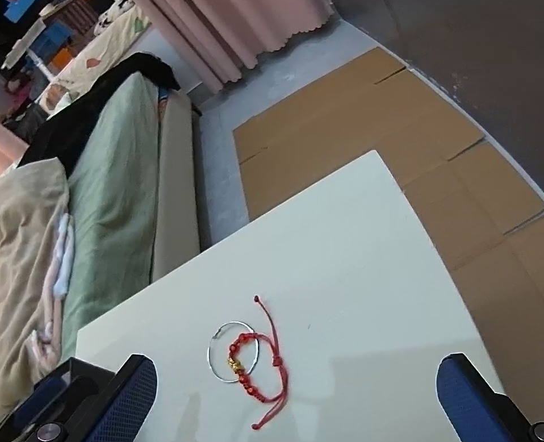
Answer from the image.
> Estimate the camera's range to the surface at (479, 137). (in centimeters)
It's about 75.3 cm away.
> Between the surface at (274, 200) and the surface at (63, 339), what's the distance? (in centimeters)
It's about 71.0 cm.
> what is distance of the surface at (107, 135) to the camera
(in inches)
I'd estimate 34.5 in.
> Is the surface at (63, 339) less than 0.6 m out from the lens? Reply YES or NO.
YES
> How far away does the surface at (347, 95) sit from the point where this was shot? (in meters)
It's roughly 1.129 m from the lens.
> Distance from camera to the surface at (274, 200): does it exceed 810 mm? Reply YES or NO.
YES
